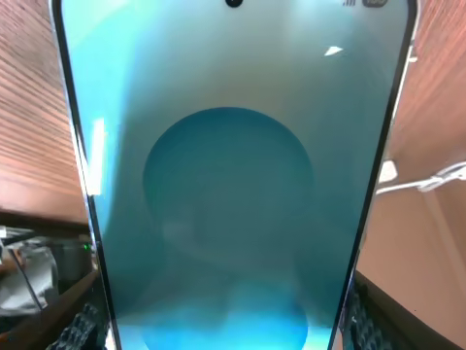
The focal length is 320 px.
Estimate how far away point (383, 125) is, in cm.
6.9
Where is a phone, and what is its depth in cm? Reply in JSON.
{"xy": [233, 92], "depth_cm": 6.5}
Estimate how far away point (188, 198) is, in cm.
7.7
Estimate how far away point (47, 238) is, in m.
0.448
